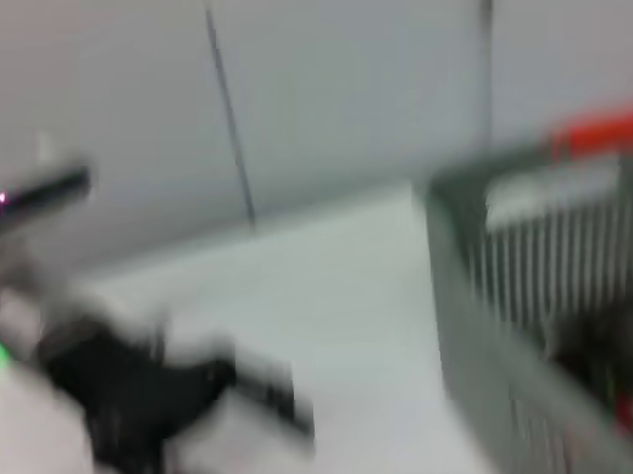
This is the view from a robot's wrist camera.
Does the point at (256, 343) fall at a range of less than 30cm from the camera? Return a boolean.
false
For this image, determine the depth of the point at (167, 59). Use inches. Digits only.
31.4
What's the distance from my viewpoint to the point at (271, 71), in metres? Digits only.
0.828
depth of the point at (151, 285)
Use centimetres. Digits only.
71.8
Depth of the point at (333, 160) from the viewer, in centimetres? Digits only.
91.1
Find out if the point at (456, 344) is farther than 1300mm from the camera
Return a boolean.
false
